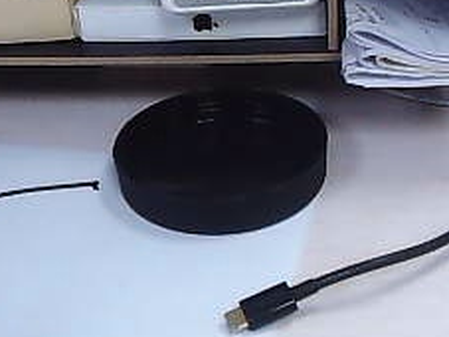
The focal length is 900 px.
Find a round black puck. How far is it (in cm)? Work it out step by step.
Position in the image: (208, 161)
Opposite edges: (115, 161), (325, 161)
Size in pixels = 325 - 115 = 210 px
Actual size ≈ 9.7 cm
Depth = focal length × actual size / size in pixels = 900 × 9.7 / 210 = 41.6 cm
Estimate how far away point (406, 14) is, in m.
0.414
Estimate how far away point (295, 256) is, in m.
0.370
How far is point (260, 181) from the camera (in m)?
0.395
